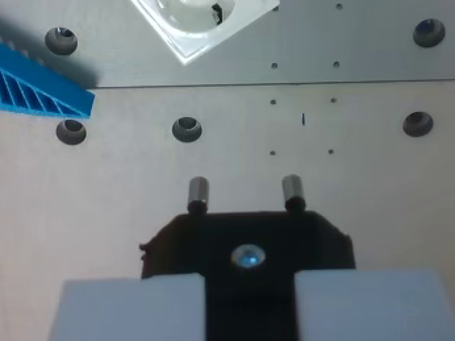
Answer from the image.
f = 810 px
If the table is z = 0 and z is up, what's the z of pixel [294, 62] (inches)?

Around 0 in

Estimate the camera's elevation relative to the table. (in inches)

Around 16 in

